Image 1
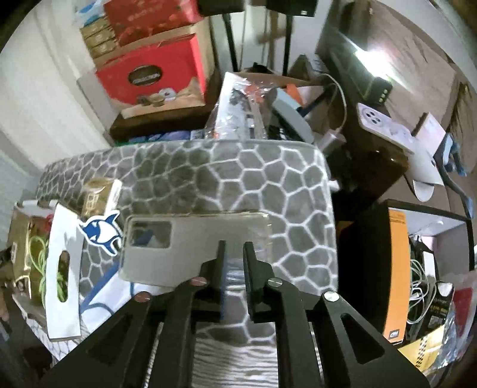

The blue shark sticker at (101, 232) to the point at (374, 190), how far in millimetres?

490

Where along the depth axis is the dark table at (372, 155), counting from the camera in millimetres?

269

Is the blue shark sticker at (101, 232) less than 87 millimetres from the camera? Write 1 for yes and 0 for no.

0

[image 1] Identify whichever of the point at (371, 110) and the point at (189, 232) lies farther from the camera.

point at (371, 110)

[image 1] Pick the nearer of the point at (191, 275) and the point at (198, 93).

point at (191, 275)

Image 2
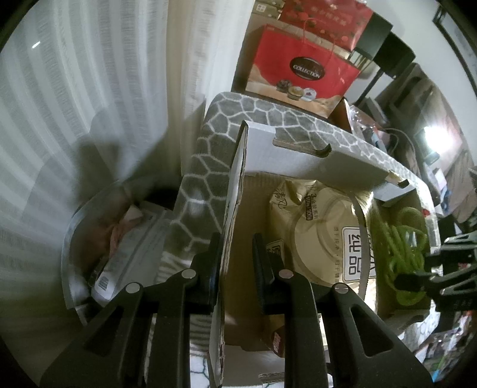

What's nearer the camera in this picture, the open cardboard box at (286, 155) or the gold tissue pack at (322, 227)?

gold tissue pack

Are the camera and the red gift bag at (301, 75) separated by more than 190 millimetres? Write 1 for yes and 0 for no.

1

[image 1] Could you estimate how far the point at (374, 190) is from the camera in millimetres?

319

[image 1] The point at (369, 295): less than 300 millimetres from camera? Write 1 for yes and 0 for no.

1

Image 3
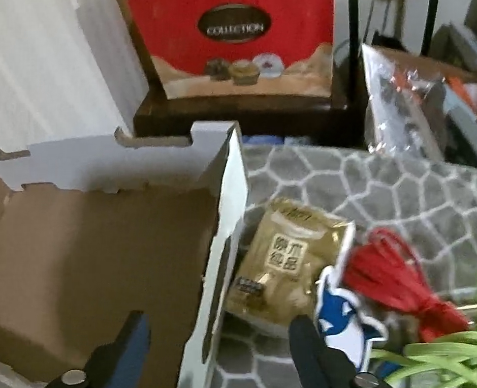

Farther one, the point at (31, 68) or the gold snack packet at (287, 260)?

point at (31, 68)

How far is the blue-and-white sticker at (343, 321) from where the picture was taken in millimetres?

147

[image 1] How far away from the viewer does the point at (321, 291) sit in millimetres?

153

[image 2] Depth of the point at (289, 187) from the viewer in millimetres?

137

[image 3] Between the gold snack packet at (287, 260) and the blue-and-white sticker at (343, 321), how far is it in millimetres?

45

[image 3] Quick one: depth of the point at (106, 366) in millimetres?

72

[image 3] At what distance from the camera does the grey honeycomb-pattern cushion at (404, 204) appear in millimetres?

201

